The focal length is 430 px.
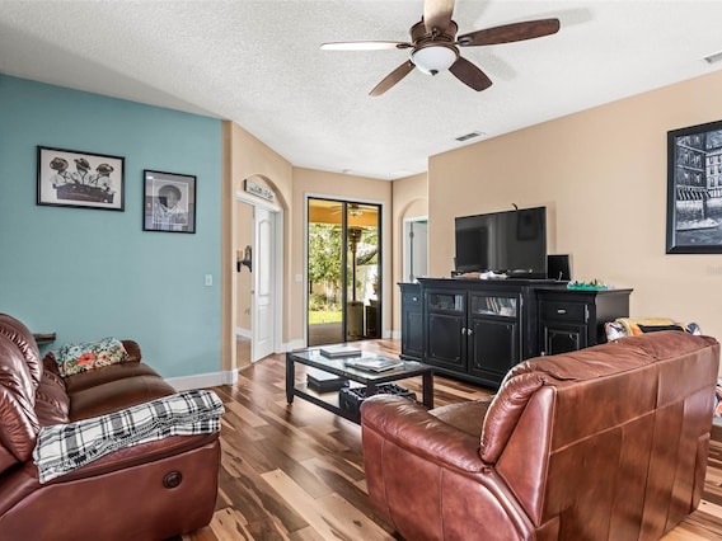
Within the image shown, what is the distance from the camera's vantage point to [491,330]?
4.45 m

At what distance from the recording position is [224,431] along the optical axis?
10.7ft

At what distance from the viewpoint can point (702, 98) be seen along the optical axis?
356 cm

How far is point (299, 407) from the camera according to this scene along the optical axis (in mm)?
3848

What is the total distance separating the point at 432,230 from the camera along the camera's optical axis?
5957 millimetres

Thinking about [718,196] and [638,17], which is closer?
[638,17]

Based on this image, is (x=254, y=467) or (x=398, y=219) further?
(x=398, y=219)

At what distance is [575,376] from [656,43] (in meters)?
2.87

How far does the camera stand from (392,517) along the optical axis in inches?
73.0

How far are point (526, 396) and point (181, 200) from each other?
12.8 feet

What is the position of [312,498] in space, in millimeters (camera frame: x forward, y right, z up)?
(2321, -264, -1224)

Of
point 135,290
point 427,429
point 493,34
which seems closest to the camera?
point 427,429

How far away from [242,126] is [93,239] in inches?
76.9

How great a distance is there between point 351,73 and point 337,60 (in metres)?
0.23

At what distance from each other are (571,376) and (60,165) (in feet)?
13.7

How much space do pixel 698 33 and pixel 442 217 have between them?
10.5ft

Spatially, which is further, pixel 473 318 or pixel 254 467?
pixel 473 318

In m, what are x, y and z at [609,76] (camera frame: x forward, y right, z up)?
(3.57, 1.99, 1.56)

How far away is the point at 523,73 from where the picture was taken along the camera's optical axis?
3506mm

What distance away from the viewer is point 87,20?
2.67 metres

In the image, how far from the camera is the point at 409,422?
176 cm

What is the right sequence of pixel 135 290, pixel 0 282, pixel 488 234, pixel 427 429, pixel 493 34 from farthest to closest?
pixel 488 234 → pixel 135 290 → pixel 0 282 → pixel 493 34 → pixel 427 429

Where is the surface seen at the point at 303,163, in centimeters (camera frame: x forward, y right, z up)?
(651, -88, 161)
